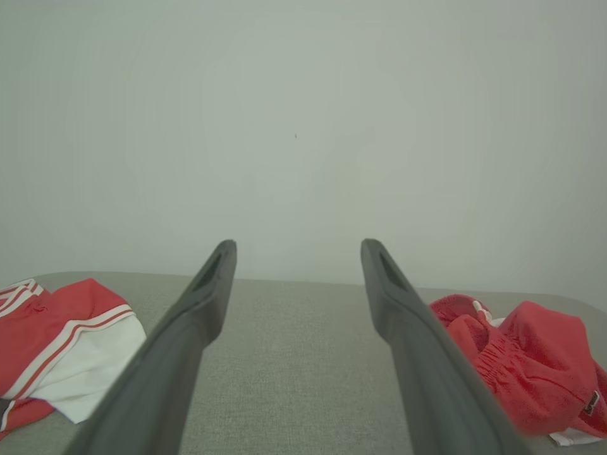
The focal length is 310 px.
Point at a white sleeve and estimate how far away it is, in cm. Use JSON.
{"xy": [74, 386], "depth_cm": 25.7}
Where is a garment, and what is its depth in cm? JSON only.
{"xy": [4, 356], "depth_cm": 24.8}
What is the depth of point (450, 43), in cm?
58.0
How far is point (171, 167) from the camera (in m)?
0.603
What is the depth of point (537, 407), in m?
0.219
